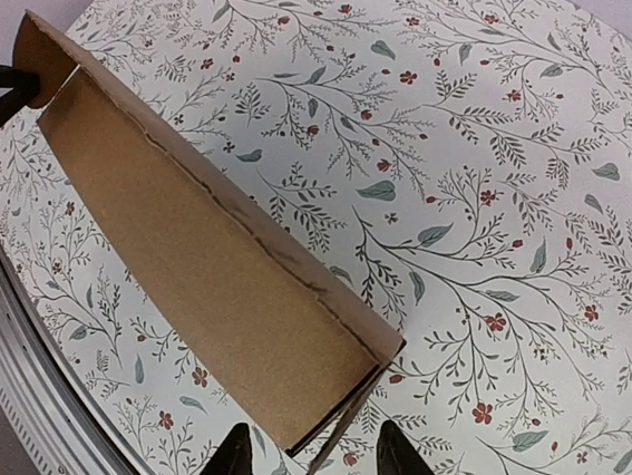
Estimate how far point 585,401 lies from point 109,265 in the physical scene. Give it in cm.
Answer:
roughly 48.7 cm
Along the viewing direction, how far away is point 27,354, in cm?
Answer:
roughly 38.3 cm
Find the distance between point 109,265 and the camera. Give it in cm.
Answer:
roughly 37.7 cm
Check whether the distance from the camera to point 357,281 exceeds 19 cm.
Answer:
yes
